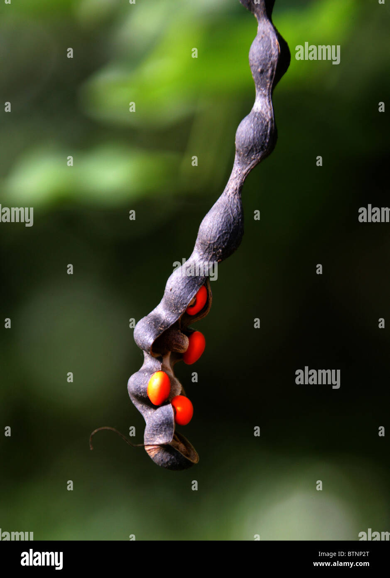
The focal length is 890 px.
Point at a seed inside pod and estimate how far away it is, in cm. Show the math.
Location: (158, 388)
Edge pixels: (156, 404), (161, 371)
Span in pixels = √((161 - 156)² + (404 - 371)²) = 33 px
Physical span ≈ 1.0 cm
Distance = focal length · physical span / span in pixels = 890 · 1.0 / 33 = 27.0 cm
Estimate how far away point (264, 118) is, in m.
0.25
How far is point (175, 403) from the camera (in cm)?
26.6
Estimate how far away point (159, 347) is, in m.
0.27
